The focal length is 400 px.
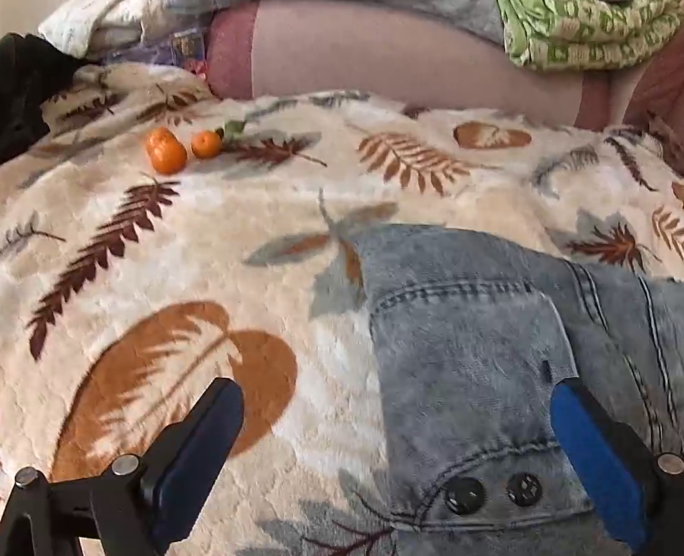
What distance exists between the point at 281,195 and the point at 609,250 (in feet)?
1.051

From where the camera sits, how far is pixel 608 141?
1.899 ft

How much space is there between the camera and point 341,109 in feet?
1.749

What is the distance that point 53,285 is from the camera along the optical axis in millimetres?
243

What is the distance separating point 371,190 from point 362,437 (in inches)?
9.70

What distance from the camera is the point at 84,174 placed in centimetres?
33.7

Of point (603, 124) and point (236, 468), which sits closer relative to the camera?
point (236, 468)

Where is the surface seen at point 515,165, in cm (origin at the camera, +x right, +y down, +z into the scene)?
(20.9, -13.8, 43.3)

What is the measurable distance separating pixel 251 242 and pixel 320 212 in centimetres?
7.0

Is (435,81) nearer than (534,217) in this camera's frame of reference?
No

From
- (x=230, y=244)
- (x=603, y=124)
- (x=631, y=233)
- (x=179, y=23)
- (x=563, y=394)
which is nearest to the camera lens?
(x=563, y=394)

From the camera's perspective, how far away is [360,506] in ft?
0.510

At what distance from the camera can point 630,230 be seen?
1.135 ft

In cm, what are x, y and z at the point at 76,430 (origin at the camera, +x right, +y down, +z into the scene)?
(-14.5, 8.0, 16.5)

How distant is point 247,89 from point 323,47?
0.146 meters

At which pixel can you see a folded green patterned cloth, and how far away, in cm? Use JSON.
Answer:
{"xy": [583, 10], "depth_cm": 43.4}

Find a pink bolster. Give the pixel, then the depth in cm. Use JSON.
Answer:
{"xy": [396, 55], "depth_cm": 58.4}

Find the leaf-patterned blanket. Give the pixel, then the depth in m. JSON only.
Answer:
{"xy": [94, 242], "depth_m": 0.285}

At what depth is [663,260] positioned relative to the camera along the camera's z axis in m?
0.314

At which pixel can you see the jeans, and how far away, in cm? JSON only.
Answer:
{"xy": [474, 377], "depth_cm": 15.8}

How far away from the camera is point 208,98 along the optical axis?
22.94 inches
